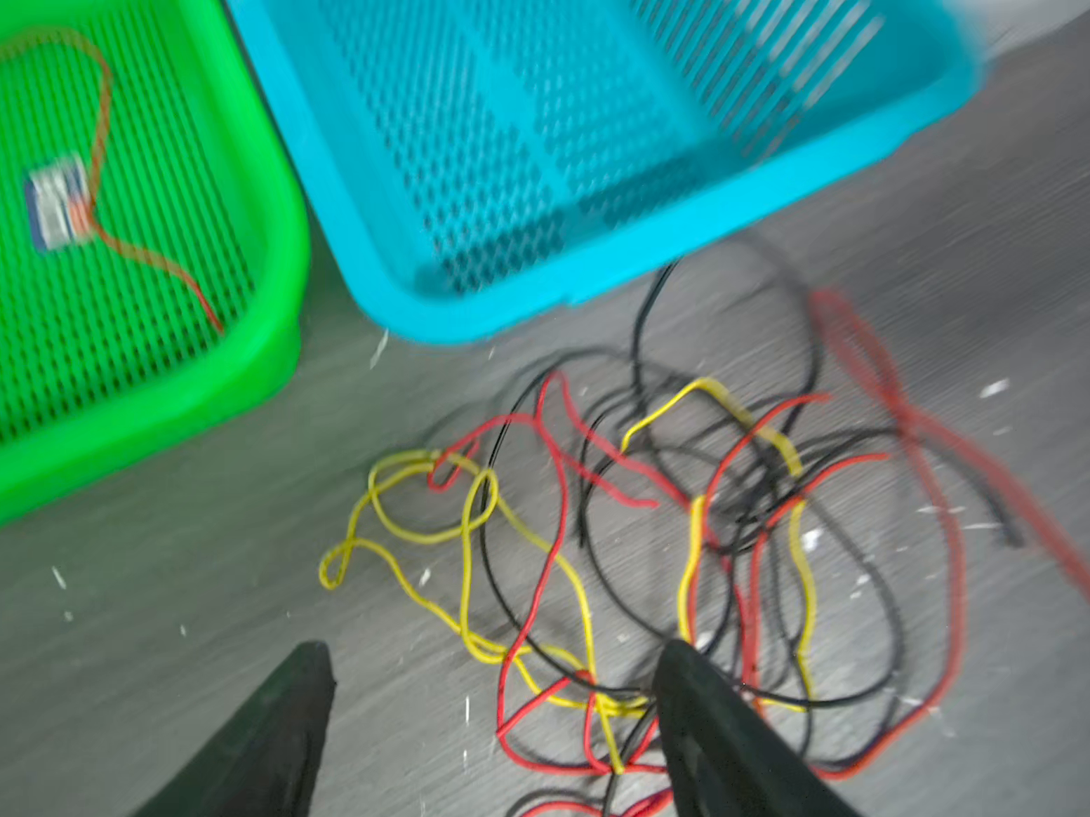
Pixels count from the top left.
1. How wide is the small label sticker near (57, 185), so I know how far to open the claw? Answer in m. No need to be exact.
Roughly 0.03 metres.
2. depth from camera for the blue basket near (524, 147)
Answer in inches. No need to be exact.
It's 11 inches away.
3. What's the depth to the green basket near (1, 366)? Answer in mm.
It's 243 millimetres away.
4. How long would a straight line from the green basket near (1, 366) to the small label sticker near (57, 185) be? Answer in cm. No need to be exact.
It's about 10 centimetres.
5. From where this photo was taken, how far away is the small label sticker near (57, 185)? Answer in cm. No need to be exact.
Maybe 27 centimetres.
